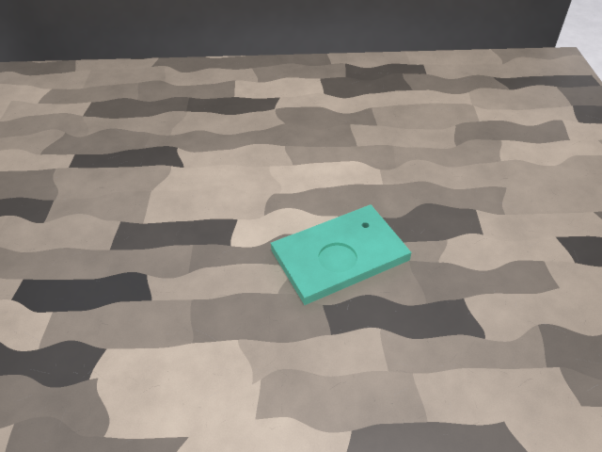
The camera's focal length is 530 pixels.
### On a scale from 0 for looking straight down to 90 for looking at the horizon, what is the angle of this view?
43 deg.

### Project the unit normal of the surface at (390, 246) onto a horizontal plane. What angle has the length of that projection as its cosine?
90 deg.

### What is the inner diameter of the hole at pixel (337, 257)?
40 millimeters.

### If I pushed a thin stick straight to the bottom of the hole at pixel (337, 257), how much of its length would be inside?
5 millimeters.

